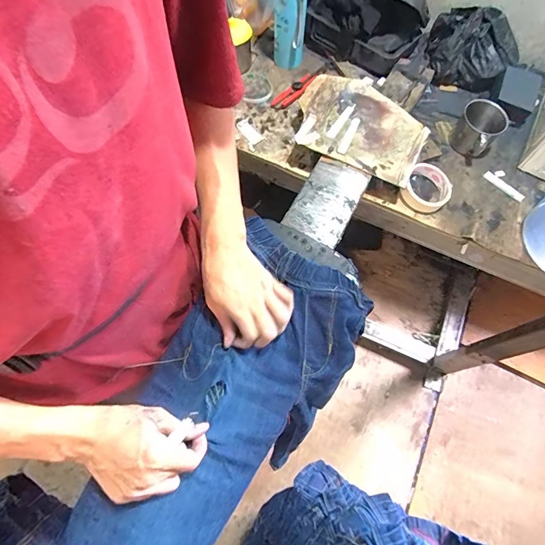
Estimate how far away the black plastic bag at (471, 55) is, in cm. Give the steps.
Opposite edges: (423, 51), (518, 51)
True span ~ 20.6 cm
Span in the image = 518 - 423 = 95 px
Focal length ~ 360 px
Depth = focal length * true span / span in the image = 360 * 20.6 / 95 = 78.1 cm
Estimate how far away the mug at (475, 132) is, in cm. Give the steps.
Opposite edges: (497, 103), (457, 153)
True span ~ 12.6 cm
Span in the image = sqrt((497 - 457)**2 + (153 - 103)**2) = 64 px
Depth = focal length * true span / span in the image = 360 * 12.6 / 64 = 70.9 cm
